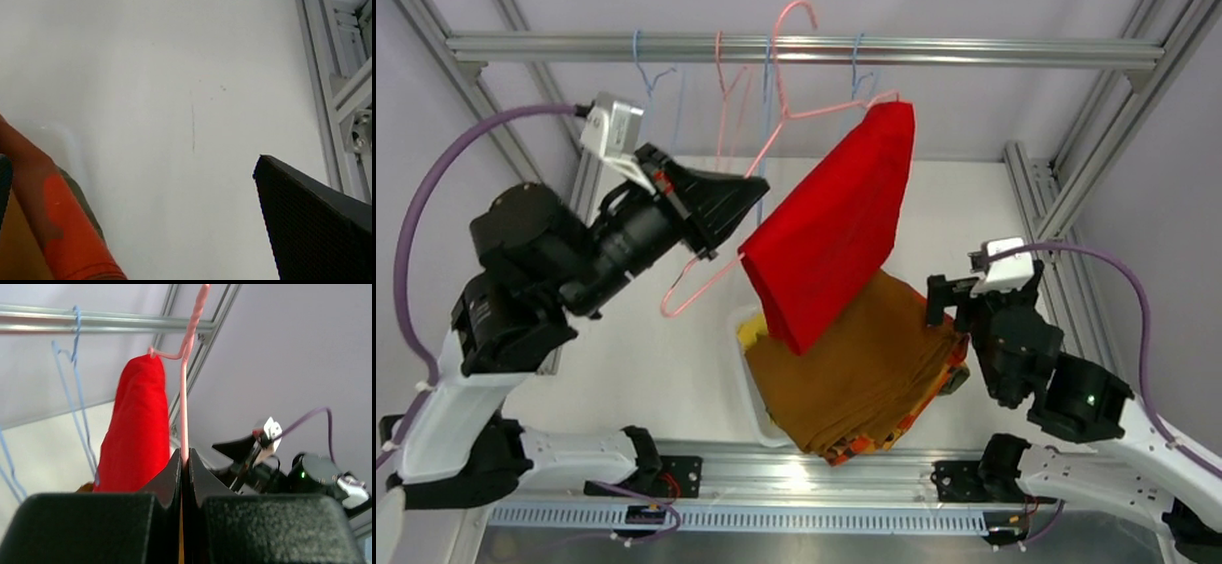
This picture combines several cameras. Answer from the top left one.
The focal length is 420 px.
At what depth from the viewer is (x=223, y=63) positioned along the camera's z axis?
0.622 metres

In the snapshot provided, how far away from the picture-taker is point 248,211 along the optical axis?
0.511 meters

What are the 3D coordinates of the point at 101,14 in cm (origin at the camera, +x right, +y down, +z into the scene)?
(-12.7, -18.9, 61.6)

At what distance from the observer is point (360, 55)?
2.371 ft

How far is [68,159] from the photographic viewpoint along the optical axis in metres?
0.488

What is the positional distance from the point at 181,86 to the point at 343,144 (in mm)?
218

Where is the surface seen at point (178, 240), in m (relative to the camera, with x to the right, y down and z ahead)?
(-0.010, 0.109, 0.472)

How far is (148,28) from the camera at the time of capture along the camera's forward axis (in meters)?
0.623

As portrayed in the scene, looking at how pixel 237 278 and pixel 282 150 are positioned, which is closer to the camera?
pixel 237 278

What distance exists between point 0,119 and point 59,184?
7.2 centimetres

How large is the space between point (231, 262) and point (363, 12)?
0.538m

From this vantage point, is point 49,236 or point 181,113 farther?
point 181,113

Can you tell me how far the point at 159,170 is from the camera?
1.672ft

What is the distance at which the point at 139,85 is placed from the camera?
1.859 feet

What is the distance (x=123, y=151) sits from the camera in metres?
0.511

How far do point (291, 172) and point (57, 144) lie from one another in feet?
1.346

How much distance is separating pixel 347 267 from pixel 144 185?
1.356 ft

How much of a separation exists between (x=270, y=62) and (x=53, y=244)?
0.488 metres

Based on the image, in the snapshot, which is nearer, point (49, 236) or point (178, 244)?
point (49, 236)

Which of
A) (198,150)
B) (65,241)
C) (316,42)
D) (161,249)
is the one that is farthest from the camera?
(316,42)

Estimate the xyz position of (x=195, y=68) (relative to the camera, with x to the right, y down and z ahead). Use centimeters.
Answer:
(1.3, -10.2, 60.4)

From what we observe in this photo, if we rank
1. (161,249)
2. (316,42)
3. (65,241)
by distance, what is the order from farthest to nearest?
(316,42)
(161,249)
(65,241)

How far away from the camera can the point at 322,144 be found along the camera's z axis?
58.6cm
